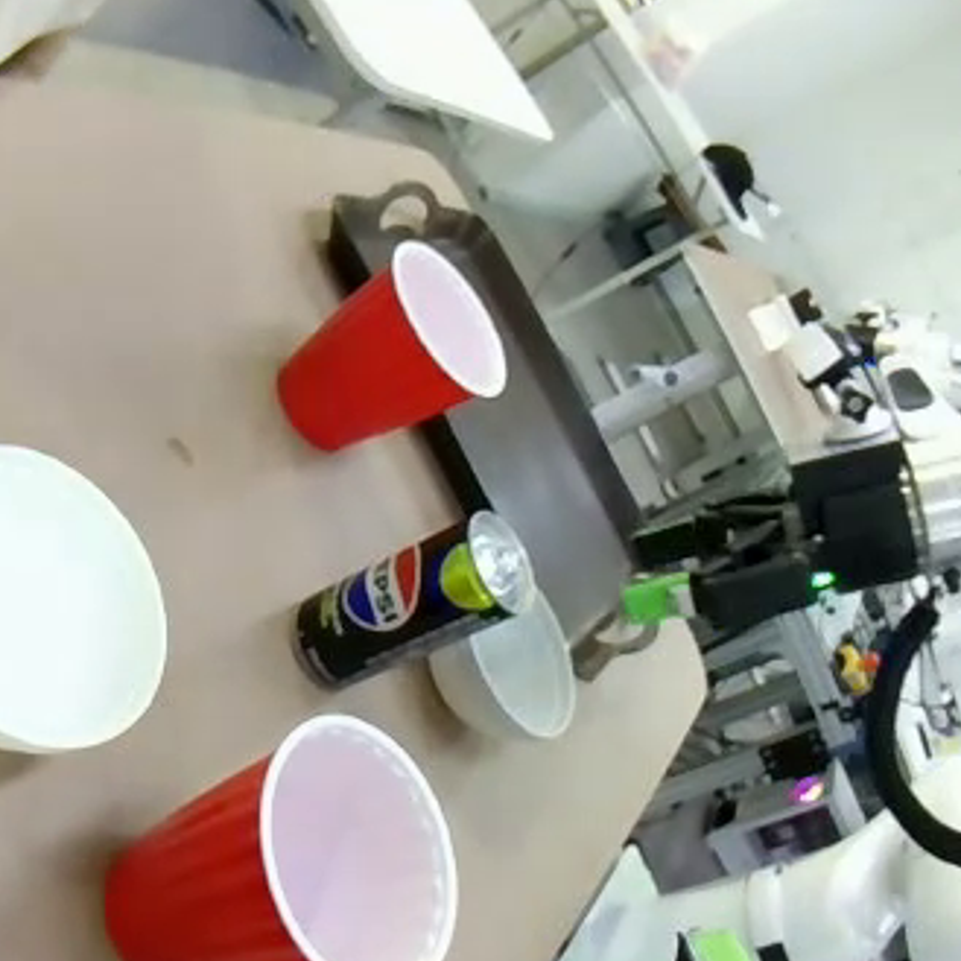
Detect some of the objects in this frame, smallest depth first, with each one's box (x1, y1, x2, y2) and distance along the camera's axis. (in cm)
- red plastic cup: [277, 242, 505, 450], 53.1 cm
- white bowl: [429, 596, 575, 739], 62.8 cm
- black tray: [327, 181, 643, 637], 85.3 cm

